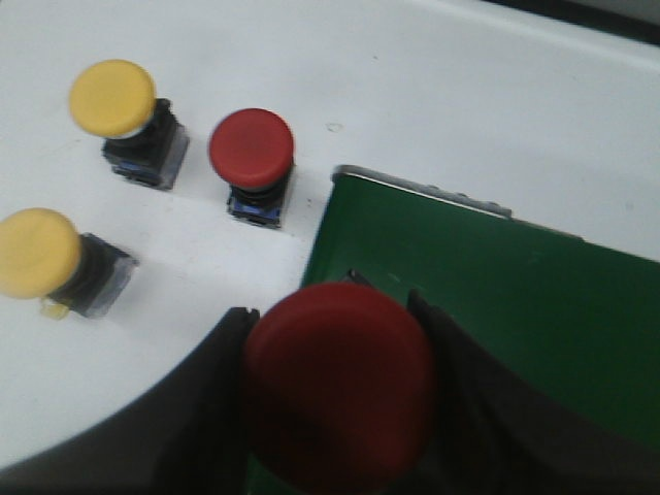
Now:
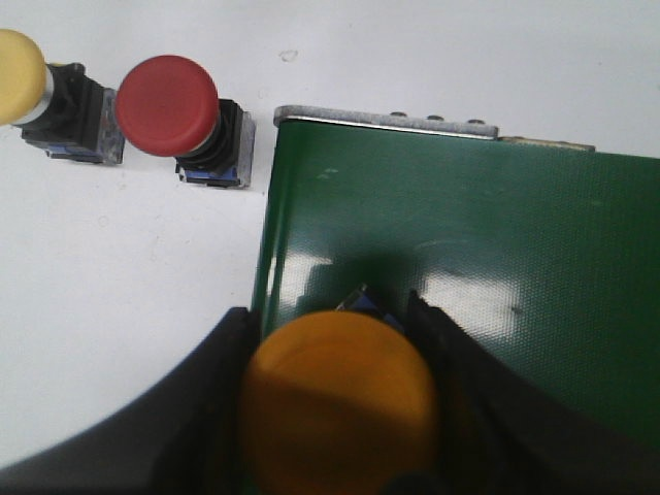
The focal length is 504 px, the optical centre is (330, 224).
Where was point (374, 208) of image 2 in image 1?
[408, 257]
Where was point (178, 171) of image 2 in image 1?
[229, 204]
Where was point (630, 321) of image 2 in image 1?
[598, 377]
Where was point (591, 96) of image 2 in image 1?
[570, 203]
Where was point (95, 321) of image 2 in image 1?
[120, 325]
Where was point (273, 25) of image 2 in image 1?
[323, 100]
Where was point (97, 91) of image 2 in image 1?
[173, 125]
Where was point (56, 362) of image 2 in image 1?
[75, 358]
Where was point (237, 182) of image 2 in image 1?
[276, 221]
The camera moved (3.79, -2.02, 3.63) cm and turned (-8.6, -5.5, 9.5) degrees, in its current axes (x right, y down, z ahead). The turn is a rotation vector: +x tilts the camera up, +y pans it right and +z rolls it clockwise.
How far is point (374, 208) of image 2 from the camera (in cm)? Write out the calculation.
Match in image 1: (408, 257)
Lens distortion: small
Corrected for the turn = (408, 257) rotated by (8.6, 5.5, -9.5) degrees = (457, 164)
Disparity in x = 457 − 374 = 83 px
Pixels from centre = 457 − 330 = 127 px
Depth = (focal length × move right − pixels from centre × move ahead) ÷ disparity = (504 × 3.79 − 127 × 3.63) ÷ 83 = (1910.16 − 461.01) ÷ 83 = 1449.15 ÷ 83 = 17.5 cm
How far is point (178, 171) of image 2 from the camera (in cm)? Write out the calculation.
Match in image 1: (229, 204)
Lens distortion: small
Corrected for the turn = (229, 204) rotated by (8.6, 5.5, -9.5) degrees = (269, 141)
Disparity in x = 269 − 178 = 91 px
Pixels from centre = 269 − 330 = -61 px
Depth = (focal length × move right − pixels from centre × move ahead) ÷ disparity = (504 × 3.79 − (-61) × 3.63) ÷ 91 = (1910.16 − (-221.43)) ÷ 91 = 2131.59 ÷ 91 = 23.4 cm
